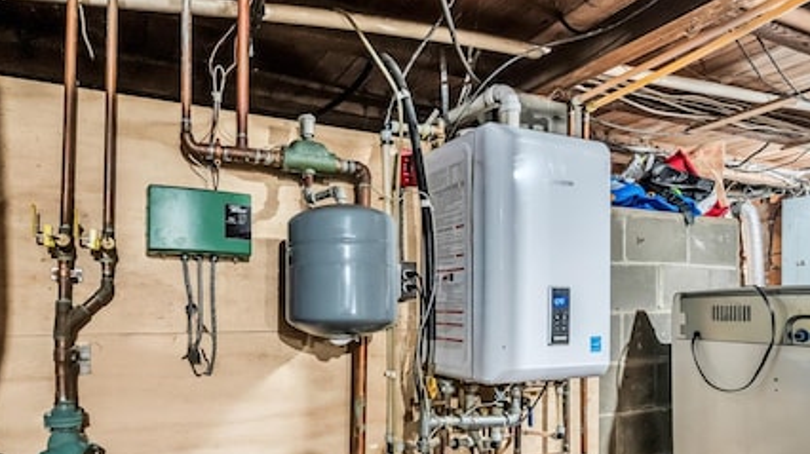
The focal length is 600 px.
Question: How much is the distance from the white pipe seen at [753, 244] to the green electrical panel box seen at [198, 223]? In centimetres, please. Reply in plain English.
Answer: The segment joining the white pipe seen at [753, 244] and the green electrical panel box seen at [198, 223] has a length of 232 cm.

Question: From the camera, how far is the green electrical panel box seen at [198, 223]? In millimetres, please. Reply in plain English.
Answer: Relative to the camera, the green electrical panel box seen at [198, 223] sits at a depth of 1469 mm.

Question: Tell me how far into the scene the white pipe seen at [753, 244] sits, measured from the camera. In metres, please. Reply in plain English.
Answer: The white pipe seen at [753, 244] lies at roughly 2.47 m from the camera.

